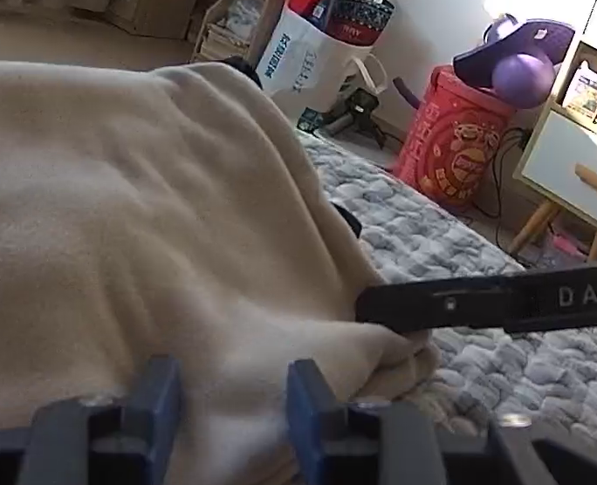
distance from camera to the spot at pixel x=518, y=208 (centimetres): 180
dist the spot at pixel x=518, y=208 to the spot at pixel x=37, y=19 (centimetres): 174
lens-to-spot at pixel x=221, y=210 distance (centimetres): 23
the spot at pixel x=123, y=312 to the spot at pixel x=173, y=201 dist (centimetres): 5
